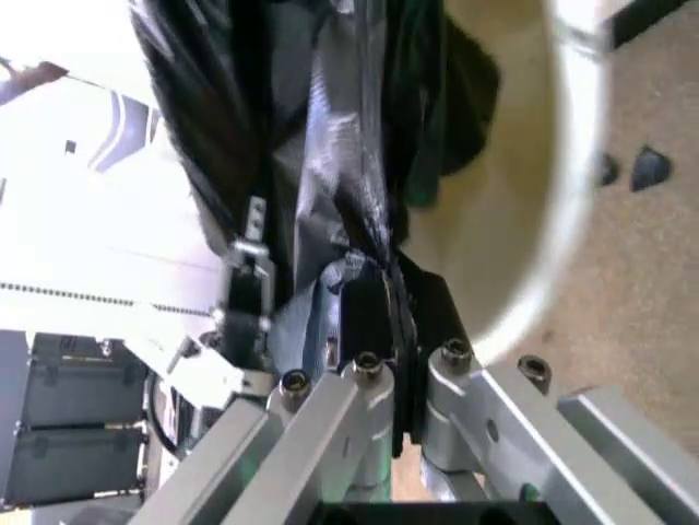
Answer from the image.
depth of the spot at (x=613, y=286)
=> I'd estimate 0.506 metres.
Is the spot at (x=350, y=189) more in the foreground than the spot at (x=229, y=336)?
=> yes
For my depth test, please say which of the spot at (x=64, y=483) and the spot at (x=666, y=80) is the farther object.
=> The spot at (x=64, y=483), by depth.
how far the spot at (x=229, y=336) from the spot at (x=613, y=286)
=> I get 0.535 metres.
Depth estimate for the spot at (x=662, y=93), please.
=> Approximately 0.490 metres.
